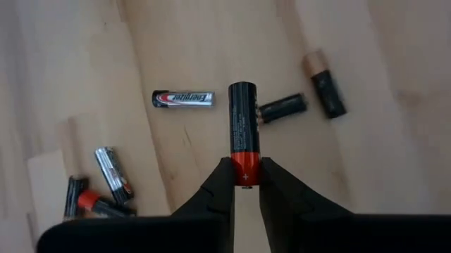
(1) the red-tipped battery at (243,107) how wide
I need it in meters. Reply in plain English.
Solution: Close to 0.013m.
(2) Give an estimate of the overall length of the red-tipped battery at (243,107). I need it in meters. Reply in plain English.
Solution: Somewhere around 0.049m.
